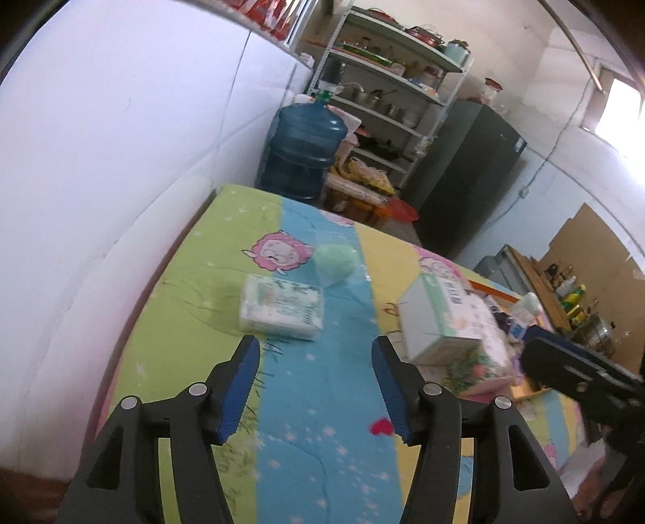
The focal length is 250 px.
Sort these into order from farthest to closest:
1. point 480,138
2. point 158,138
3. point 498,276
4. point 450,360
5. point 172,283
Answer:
point 480,138 > point 498,276 > point 450,360 > point 172,283 > point 158,138

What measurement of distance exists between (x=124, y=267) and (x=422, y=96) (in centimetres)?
227.7

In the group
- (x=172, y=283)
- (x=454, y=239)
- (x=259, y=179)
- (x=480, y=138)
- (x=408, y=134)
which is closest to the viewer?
(x=172, y=283)

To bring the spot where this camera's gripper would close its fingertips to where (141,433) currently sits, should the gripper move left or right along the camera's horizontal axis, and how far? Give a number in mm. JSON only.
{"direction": "left", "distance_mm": 54}

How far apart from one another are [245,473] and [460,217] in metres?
2.348

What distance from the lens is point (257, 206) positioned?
1.205 ft

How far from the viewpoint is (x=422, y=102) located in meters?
1.682

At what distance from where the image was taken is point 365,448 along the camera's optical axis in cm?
17.9

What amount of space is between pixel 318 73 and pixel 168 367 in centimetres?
190.8

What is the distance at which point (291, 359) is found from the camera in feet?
0.724

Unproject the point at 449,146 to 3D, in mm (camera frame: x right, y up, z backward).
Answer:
(1075, 1057, -1632)

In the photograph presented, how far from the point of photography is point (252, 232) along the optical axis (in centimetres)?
32.2

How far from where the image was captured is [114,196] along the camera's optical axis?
0.129 meters

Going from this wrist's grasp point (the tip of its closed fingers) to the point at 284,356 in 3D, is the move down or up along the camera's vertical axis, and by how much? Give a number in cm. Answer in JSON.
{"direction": "down", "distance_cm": 4.0}

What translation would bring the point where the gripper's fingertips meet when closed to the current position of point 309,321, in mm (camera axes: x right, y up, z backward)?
(-7, -8, -99)

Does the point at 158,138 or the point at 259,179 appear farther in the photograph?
the point at 259,179

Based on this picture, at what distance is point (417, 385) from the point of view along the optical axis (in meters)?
0.077

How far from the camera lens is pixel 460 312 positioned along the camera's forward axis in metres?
0.247

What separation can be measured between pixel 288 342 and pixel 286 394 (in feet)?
0.172

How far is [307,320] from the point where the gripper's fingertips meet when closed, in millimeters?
99

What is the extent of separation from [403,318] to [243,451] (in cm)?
23.5

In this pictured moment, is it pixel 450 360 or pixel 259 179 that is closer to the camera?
pixel 450 360

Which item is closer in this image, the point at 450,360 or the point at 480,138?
the point at 450,360

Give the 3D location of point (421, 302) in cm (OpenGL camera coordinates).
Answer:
(11.8, -3.1, -26.6)

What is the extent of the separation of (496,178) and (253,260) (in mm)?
2243

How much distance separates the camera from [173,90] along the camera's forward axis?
0.141 metres

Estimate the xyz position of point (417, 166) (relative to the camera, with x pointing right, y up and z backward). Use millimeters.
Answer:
(942, 1032, -2065)
